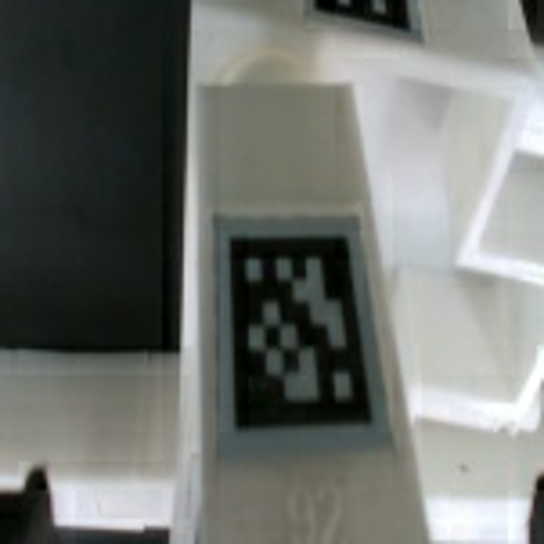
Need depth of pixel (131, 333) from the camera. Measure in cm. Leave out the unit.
21.0
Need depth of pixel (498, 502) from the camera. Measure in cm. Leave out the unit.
19.2
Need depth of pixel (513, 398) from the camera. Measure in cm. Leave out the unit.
16.5
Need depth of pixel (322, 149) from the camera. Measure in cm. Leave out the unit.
9.8
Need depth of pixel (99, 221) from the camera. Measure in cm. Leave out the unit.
18.3
